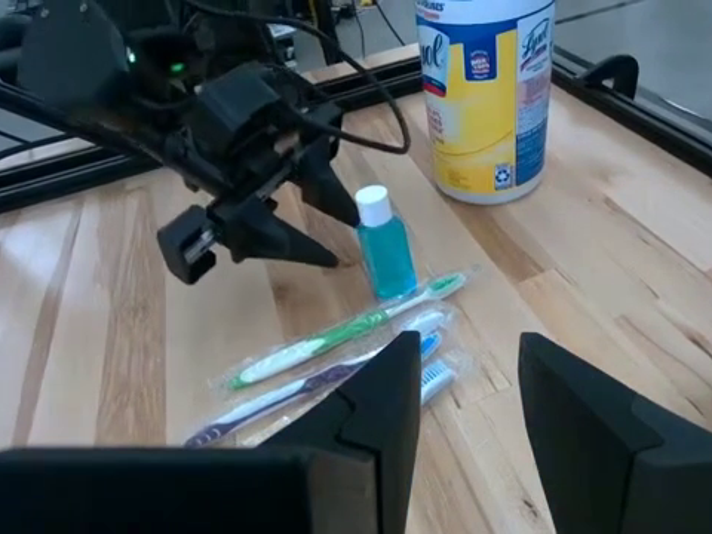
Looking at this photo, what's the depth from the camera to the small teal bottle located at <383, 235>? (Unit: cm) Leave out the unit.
33.7

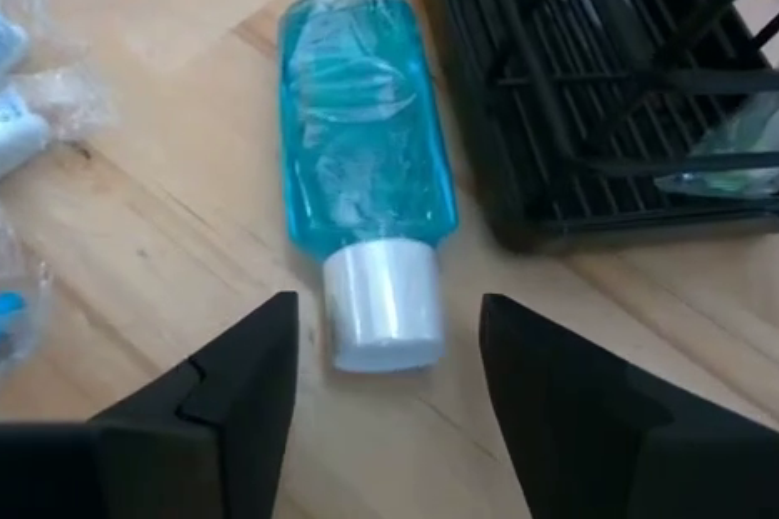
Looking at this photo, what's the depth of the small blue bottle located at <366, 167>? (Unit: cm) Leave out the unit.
11.4

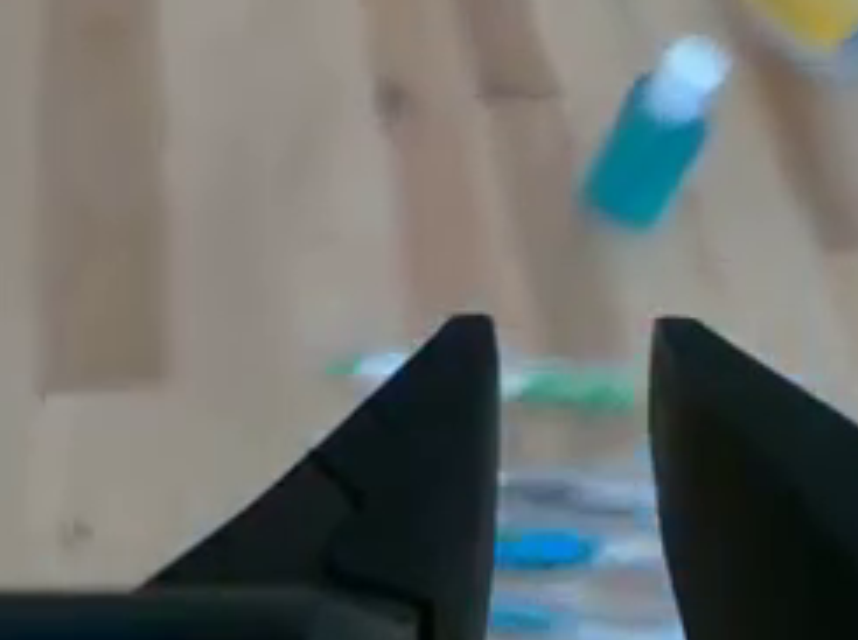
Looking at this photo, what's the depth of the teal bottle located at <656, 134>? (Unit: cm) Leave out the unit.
42.5

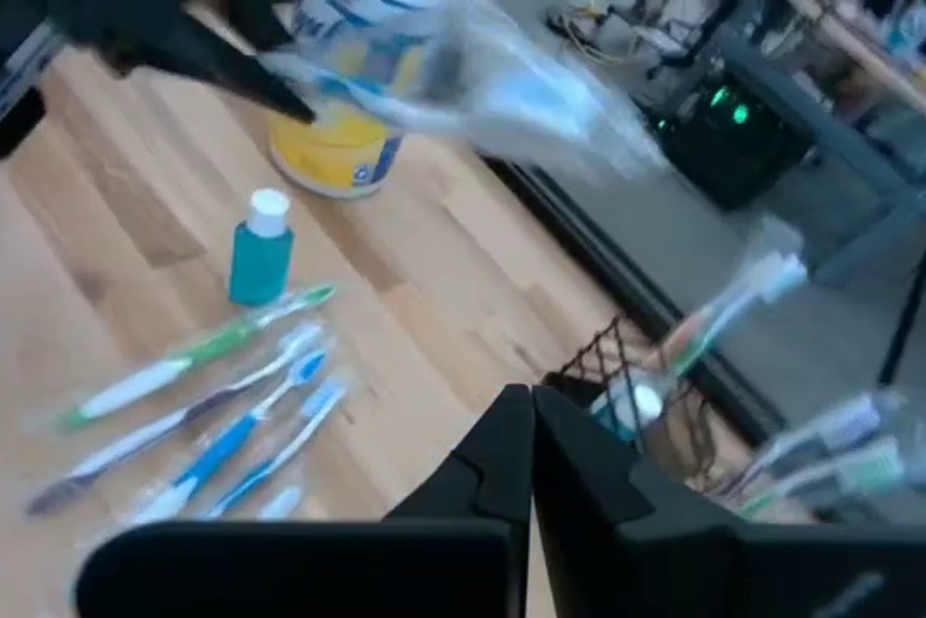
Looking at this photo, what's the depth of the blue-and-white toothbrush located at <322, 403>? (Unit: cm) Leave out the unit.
36.4

